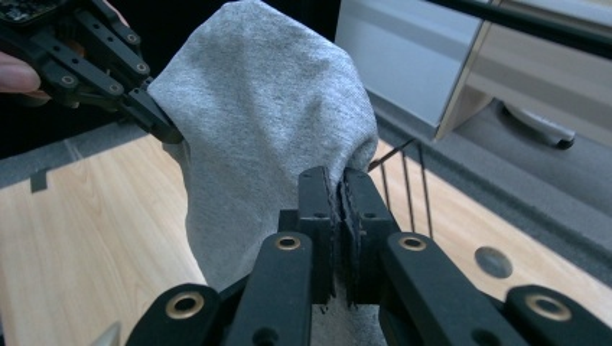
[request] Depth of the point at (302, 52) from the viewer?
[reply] about 14.2 centimeters
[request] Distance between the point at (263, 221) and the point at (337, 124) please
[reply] about 7.0 centimeters
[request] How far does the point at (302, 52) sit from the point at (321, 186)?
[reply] about 7.6 centimeters
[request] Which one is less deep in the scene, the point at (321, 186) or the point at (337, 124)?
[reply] the point at (321, 186)
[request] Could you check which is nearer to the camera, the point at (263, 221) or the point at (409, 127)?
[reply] the point at (263, 221)
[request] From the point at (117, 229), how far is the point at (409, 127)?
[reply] about 147.9 centimeters
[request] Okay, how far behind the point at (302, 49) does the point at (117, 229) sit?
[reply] about 29.5 centimeters
